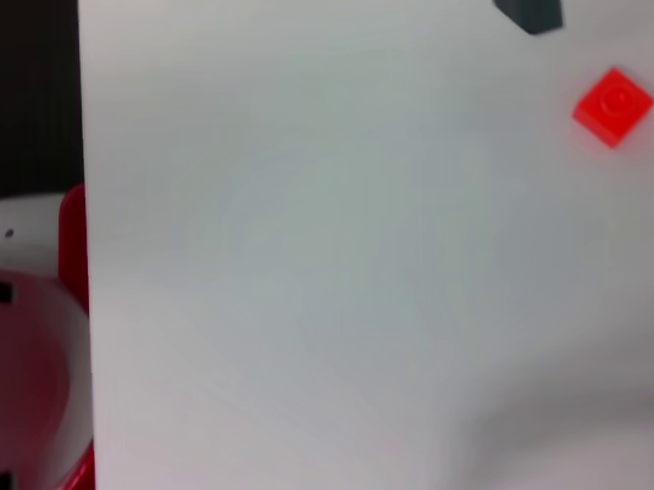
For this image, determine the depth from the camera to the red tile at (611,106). 8in.
